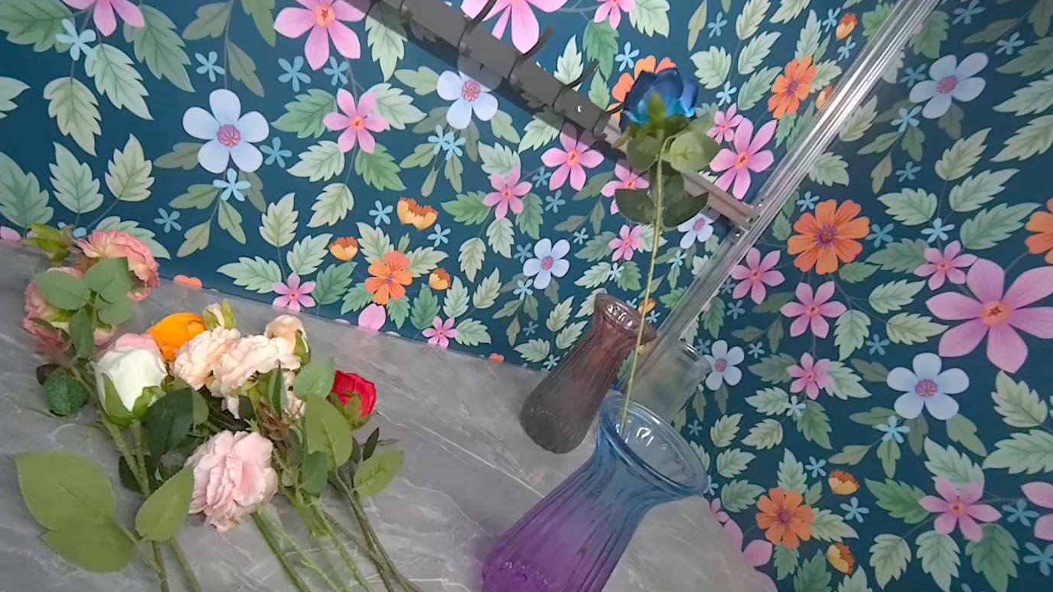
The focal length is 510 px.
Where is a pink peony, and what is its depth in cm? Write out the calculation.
Position in the image: (235, 479)
Edge pixels: (229, 432), (235, 526)
Span in the image = √((235 − 229)² + (526 − 432)²) = 94 px
Actual span ≈ 7.6 cm
Distance from the camera = focal length × actual span ÷ span in the image = 510 × 7.6 ÷ 94 = 41.2 cm
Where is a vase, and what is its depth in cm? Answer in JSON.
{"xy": [549, 564], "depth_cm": 44.6}
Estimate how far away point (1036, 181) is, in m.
0.658
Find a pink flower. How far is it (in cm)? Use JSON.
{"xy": [996, 313], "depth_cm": 66.8}
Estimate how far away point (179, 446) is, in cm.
45.8
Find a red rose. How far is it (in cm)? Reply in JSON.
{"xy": [351, 386], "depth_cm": 57.0}
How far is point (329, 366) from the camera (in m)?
0.525
